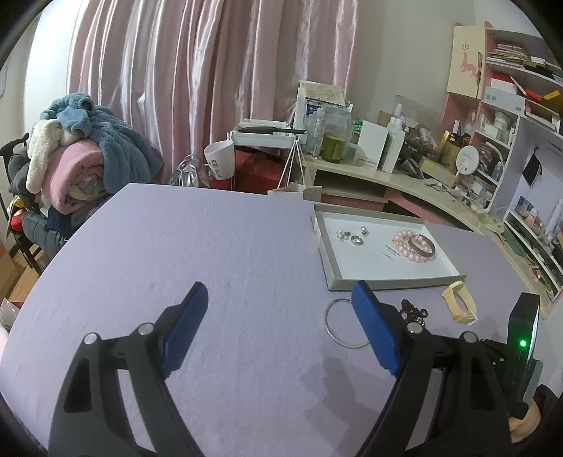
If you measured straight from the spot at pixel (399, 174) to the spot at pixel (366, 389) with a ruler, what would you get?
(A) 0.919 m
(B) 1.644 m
A
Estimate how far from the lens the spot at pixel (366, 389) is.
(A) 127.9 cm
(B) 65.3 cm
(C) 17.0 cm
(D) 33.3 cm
C
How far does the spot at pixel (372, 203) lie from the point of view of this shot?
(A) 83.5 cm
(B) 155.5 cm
A
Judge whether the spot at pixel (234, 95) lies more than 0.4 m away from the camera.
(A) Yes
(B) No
A
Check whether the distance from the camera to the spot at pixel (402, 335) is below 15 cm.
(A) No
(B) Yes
B
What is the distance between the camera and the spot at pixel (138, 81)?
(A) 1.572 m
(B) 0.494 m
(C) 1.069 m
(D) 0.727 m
D
